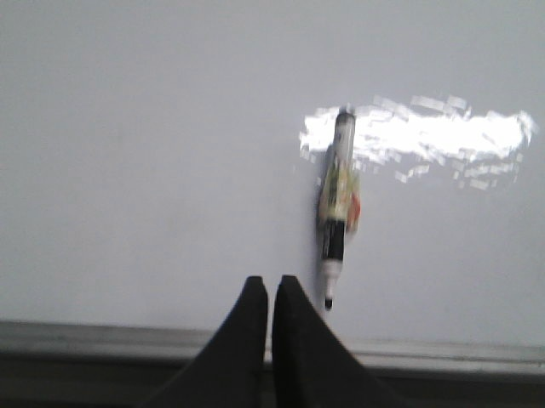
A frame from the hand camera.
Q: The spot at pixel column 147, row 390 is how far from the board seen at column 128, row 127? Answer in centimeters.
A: 19.0 cm.
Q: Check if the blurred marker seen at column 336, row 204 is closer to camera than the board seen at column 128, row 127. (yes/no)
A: Yes.
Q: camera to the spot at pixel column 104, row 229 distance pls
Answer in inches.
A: 11.9 in.
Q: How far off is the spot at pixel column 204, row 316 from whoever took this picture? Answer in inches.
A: 11.2 in.
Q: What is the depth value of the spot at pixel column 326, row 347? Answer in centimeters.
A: 7.9 cm.
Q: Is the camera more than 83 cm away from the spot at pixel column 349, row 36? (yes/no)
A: No.
